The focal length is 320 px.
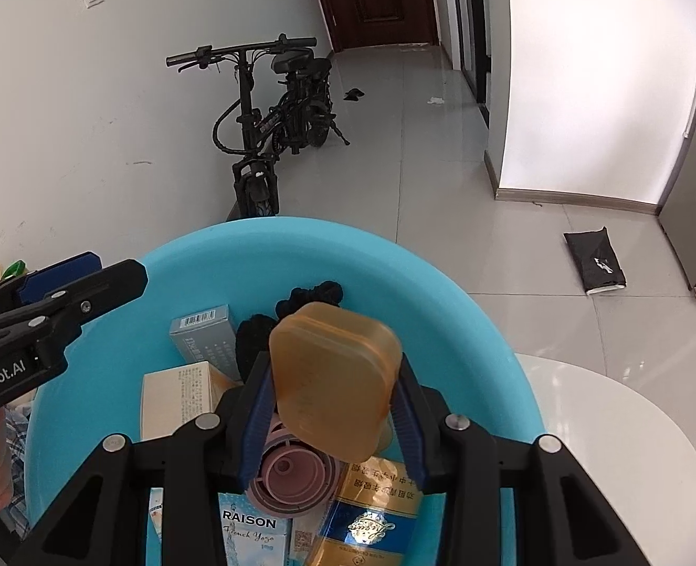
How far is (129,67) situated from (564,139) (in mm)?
1654

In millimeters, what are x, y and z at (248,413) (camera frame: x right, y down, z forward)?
(-27, 36, 80)

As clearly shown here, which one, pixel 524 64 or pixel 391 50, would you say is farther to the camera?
pixel 391 50

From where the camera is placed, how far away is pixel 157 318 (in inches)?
8.24

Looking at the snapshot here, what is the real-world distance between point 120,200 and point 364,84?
2.19m

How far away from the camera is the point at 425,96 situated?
2008mm

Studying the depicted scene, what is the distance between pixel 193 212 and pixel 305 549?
4.333 ft

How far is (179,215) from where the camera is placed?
113.5 centimetres

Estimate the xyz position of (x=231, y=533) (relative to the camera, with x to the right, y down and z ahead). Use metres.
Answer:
(-0.077, 0.174, 0.162)

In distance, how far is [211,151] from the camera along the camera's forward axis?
128.6 cm

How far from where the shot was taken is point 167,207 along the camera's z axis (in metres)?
1.06

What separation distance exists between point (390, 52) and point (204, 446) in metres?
3.68

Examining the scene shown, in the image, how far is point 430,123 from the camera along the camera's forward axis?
1767mm

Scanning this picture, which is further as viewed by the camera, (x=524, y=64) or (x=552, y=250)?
(x=552, y=250)

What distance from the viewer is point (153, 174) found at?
96.6 cm

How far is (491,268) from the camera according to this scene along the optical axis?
1112 millimetres

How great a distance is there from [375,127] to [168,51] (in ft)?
4.24

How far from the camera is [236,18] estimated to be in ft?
4.14

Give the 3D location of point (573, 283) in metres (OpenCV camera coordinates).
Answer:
(0.850, 0.007, 0.995)

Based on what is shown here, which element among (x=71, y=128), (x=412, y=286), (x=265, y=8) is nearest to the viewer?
(x=412, y=286)

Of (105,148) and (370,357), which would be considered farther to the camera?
(105,148)

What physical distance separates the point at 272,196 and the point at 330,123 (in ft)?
2.13

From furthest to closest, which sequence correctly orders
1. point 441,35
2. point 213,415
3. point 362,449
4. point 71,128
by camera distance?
1. point 441,35
2. point 71,128
3. point 362,449
4. point 213,415
